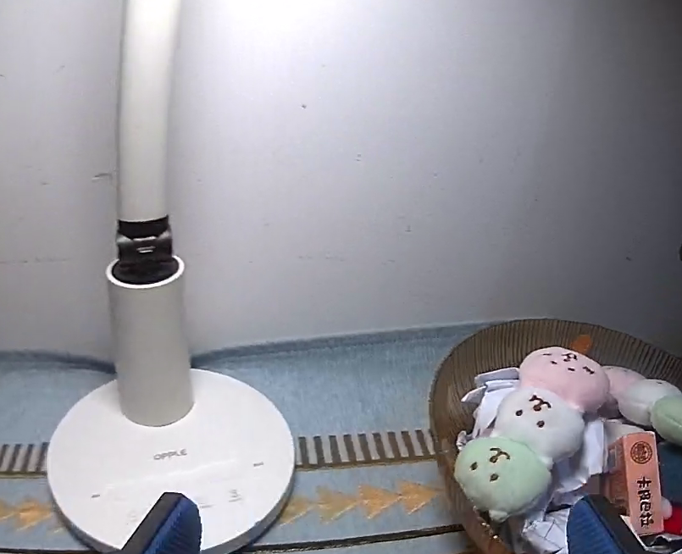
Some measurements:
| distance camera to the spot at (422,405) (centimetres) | 38.5 |
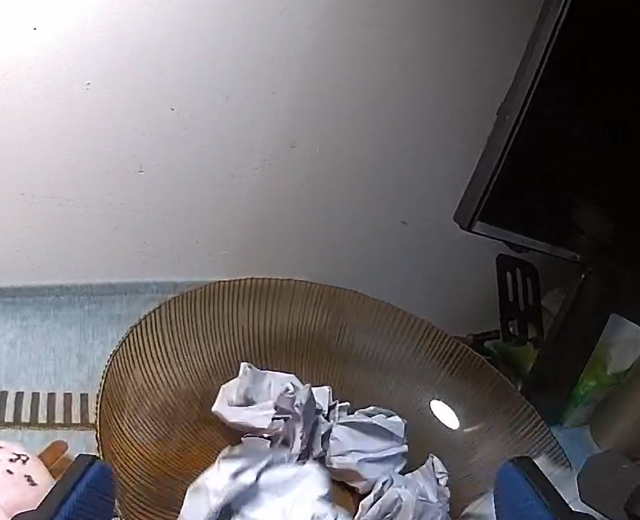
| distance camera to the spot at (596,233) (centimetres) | 33.7 |
